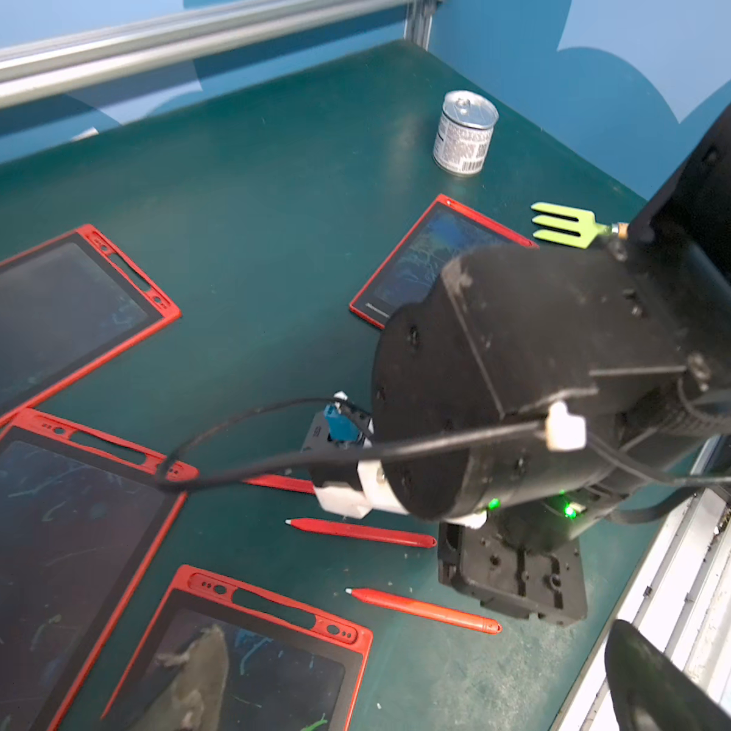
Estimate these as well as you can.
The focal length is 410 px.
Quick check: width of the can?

approx. 0.068 m

